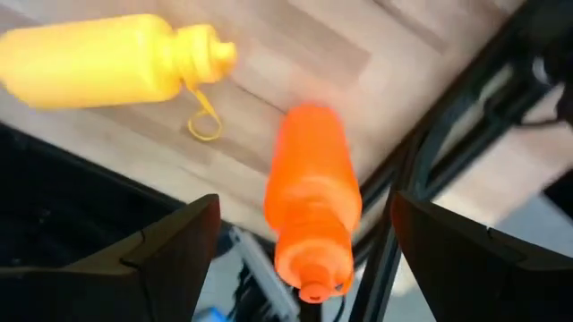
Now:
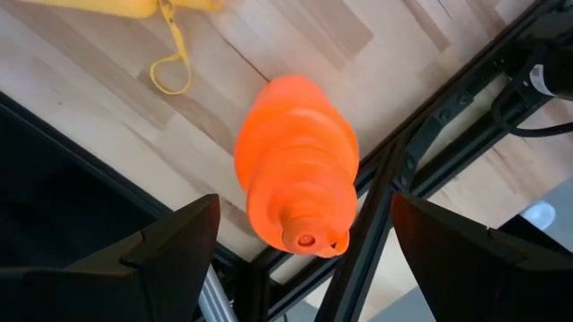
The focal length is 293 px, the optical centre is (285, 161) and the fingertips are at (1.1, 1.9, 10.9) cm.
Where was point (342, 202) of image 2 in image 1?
[342, 261]
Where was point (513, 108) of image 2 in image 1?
[519, 100]
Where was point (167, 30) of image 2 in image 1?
[193, 96]
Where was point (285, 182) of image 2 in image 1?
[300, 254]
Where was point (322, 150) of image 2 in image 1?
[328, 225]
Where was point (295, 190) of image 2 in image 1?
[309, 260]
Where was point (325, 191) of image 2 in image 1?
[329, 259]
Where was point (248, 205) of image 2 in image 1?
[276, 263]
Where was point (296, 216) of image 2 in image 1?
[309, 280]
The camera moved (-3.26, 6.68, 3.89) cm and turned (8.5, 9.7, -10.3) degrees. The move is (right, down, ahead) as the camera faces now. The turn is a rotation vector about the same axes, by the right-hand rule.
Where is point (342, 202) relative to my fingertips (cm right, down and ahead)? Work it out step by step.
In image 1: (342, 261)
Lens distortion: small
With the camera's turn undone = (342, 261) rotated by (-8.5, -9.7, 10.3) degrees = (270, 315)
Disparity in y = 315 - 202 = 113 px
Pixels from centre = 315 - 161 = 154 px
Depth = (focal length * move down - pixels from centre * move ahead) / disparity = (293 * 6.68 - 154 * 3.89) / 113 = (1957.24 - 599.06) / 113 = 1358.18 / 113 = 12.0 cm
Right of the camera = (x - centre x) * depth / focal length = (342 - 285) * 12.0 / 293 = 2.3 cm
Down from the camera = (y - centre y) * depth / focal length = (202 - 161) * 12.0 / 293 = 1.7 cm
From the fingertips = (right, down, depth) - fingertips = (2.3, 1.7, 12.0) - (1.1, 1.9, 10.9) = (1.2, -0.2, 1.1) cm
Would the fingertips close on that exact spot? maybe
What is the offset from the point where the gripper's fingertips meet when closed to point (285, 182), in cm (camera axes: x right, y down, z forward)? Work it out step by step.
In image 1: (300, 254)
Lens distortion: small
With the camera's turn undone = (300, 254) rotated by (-8.5, -9.7, 10.3) degrees = (227, 302)
Disparity in y = 302 - 182 = 120 px
Pixels from centre = 302 - 161 = 141 px
Depth = (focal length * move down - pixels from centre * move ahead) / disparity = (293 * 6.68 - 141 * 3.89) / 120 = (1957.24 - 548.49) / 120 = 1408.75 / 120 = 11.7 cm
Right of the camera = (x - centre x) * depth / focal length = (285 - 285) * 11.7 / 293 = 0.0 cm
Down from the camera = (y - centre y) * depth / focal length = (182 - 161) * 11.7 / 293 = 0.8 cm
From the fingertips = (right, down, depth) - fingertips = (0.0, 0.8, 11.7) - (1.1, 1.9, 10.9) = (-1.1, -1.1, 0.8) cm
Would the fingertips close on that exact spot? maybe
